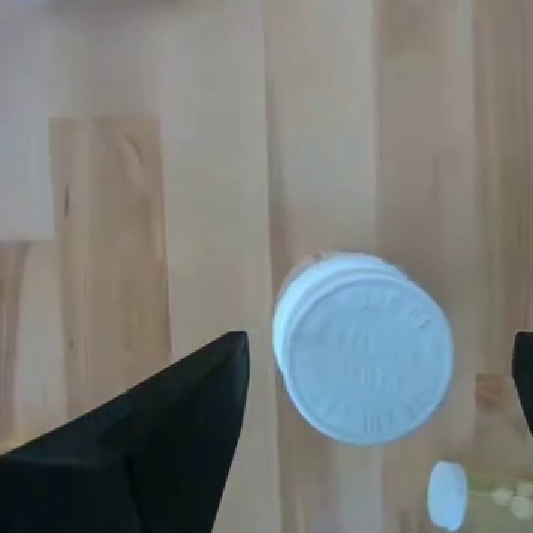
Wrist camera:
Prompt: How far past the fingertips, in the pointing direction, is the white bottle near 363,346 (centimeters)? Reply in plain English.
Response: In the gripper's forward direction, the gap from the tips to the white bottle near 363,346 measures 1.4cm.

